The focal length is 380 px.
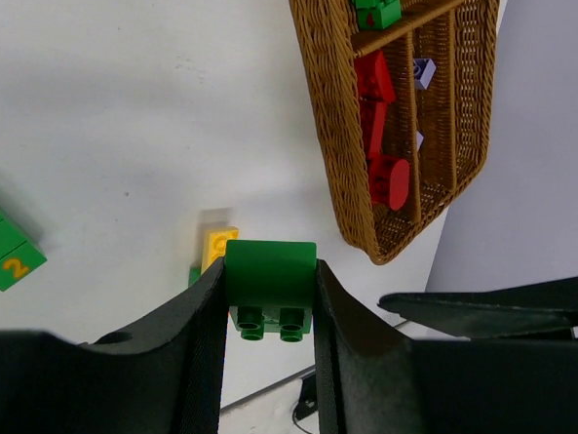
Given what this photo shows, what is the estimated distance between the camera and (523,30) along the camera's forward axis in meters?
0.621

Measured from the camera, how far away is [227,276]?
11.7cm

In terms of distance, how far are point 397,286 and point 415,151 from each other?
11.86 inches

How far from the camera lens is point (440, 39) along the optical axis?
45.1cm

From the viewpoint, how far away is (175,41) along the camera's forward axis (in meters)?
0.292

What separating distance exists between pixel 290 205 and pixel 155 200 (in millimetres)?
160

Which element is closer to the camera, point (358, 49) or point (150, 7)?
point (150, 7)

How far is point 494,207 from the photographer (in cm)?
68.9

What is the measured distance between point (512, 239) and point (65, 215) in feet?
2.257

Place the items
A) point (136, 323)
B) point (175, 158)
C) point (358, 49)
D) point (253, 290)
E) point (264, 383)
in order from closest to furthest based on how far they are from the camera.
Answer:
1. point (136, 323)
2. point (253, 290)
3. point (175, 158)
4. point (358, 49)
5. point (264, 383)

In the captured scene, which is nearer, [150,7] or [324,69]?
[150,7]

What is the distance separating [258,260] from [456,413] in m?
0.099

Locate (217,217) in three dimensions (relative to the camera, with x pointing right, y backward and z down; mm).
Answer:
(-69, -371, 0)

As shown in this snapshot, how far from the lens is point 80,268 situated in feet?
0.980

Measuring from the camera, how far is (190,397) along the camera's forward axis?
69mm

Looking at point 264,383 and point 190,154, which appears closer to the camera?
point 190,154

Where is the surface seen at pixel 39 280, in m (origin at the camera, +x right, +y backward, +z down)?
(-0.186, -0.281, 0.047)

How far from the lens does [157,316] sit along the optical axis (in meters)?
0.087

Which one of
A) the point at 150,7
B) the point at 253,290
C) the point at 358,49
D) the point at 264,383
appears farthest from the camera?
the point at 264,383

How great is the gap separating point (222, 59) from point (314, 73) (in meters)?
0.099

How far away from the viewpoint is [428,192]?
568 millimetres

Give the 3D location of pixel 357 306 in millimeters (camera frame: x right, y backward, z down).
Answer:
(17, -95, 22)

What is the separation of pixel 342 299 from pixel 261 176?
0.303 metres
